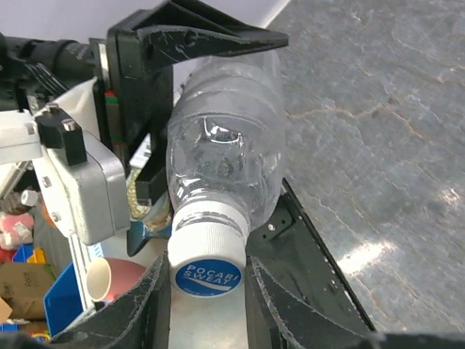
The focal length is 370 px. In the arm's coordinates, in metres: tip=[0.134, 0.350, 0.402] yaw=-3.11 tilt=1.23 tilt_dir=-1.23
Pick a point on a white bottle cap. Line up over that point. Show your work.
White bottle cap: pixel (207, 251)
Going straight down, the gripper lands at: (424, 288)
Offset right in the image ≈ 0.013 m, after correcting for the viewing angle (in raw pixels, the point is left of the landing spot)
Offset up in the image ≈ 0.002 m
Image right, in the arm's axes = (cos(yaw), sin(yaw)) = (cos(-3.11), sin(-3.11)) = (-1.000, -0.032)
Image up, in the arm's axes = (-sin(yaw), cos(yaw)) = (0.032, -1.000)
Move = offset right × image right + offset up × image up = 0.013 × (-1.000, -0.032) + 0.002 × (0.032, -1.000) = (-0.013, -0.002) m
Goal = tip + move = (0.134, 0.350) + (-0.013, -0.002) = (0.121, 0.348) m
Distance to move = √((-0.013)² + (-0.002)²) = 0.013 m
Lined up before the move (within 0.02 m)? 0.013 < 0.02, so yes
